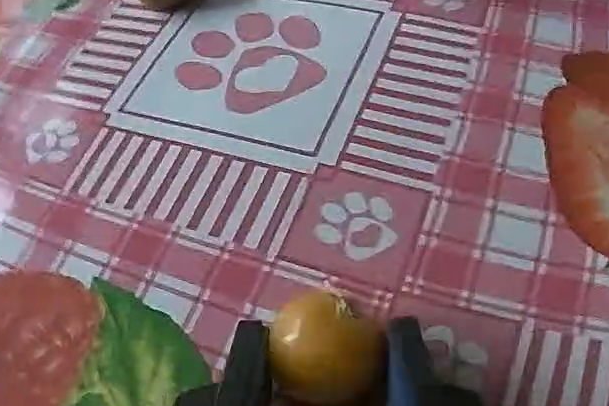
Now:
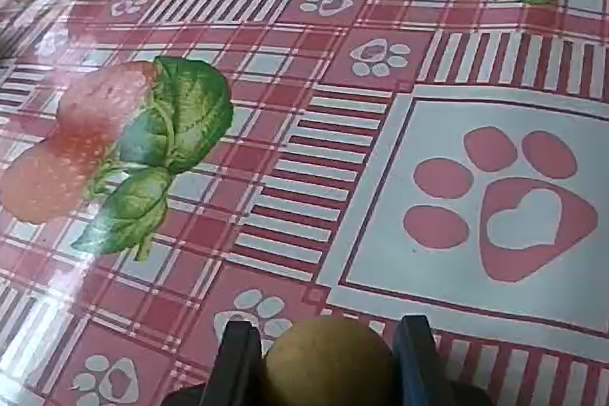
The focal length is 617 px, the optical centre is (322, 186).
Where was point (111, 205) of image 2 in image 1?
out of view
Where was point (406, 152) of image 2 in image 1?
out of view
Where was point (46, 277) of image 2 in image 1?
out of view
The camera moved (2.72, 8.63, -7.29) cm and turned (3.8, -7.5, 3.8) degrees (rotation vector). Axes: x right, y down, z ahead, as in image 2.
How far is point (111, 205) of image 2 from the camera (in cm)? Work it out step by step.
Same point in image 1: out of view, so can't triangulate
Depth by eye ≈ 18.2 cm
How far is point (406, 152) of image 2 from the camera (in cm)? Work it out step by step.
Same point in image 1: out of view, so can't triangulate
Depth by eye ≈ 16.5 cm
